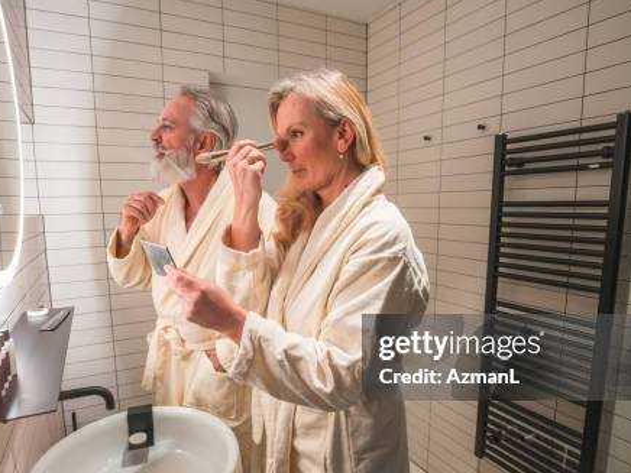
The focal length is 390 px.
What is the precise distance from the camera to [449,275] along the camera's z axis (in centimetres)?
200

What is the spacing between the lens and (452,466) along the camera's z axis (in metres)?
1.98

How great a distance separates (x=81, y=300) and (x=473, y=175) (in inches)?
74.5

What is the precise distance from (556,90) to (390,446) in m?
1.41

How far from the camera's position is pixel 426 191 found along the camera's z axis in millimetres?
2102

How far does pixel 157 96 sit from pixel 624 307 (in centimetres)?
204

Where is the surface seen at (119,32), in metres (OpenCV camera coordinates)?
(-0.90, -0.92, 1.75)

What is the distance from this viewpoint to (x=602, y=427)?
1.41 metres

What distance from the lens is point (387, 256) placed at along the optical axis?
78 centimetres

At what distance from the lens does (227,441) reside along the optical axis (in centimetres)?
100

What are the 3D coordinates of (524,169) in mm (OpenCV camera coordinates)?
(809, -253, 1618)

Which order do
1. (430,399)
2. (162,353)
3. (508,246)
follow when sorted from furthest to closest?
(430,399) → (508,246) → (162,353)

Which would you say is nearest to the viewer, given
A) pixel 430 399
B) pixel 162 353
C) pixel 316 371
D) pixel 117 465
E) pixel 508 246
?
pixel 316 371

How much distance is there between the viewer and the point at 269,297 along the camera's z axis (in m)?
1.00

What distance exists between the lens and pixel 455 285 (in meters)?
1.97

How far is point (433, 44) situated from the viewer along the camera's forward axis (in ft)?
6.74

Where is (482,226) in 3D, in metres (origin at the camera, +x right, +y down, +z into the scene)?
(0.74, -0.04, 1.82)

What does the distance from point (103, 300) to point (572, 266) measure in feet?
6.43

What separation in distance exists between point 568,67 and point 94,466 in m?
2.03

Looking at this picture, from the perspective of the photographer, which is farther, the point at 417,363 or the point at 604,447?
the point at 417,363

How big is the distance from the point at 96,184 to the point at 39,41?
620 millimetres

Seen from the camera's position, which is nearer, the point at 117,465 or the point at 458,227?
the point at 117,465
